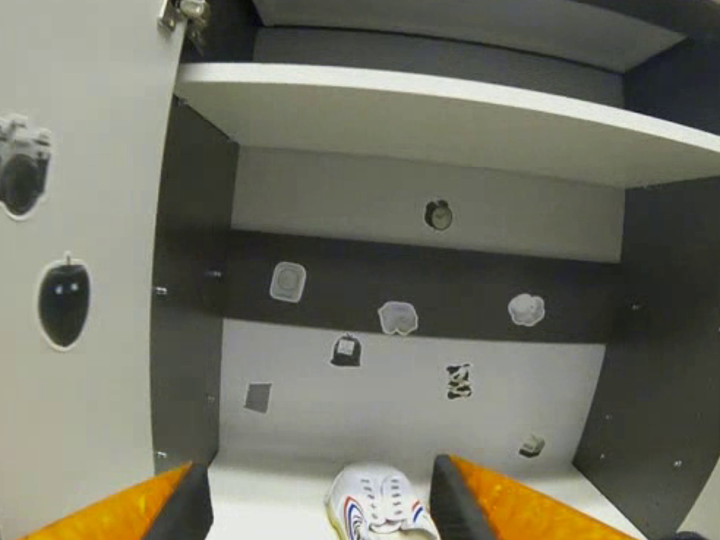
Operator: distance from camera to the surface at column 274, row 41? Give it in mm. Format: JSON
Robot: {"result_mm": 513}
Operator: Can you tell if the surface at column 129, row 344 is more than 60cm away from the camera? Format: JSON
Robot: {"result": false}
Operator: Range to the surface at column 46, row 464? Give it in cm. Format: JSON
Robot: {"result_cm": 16.2}
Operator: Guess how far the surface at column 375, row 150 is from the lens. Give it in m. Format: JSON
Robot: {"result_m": 0.515}
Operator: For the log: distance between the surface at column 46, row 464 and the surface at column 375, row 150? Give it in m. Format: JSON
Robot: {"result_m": 0.466}
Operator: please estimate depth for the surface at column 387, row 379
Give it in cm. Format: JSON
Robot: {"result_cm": 58.3}
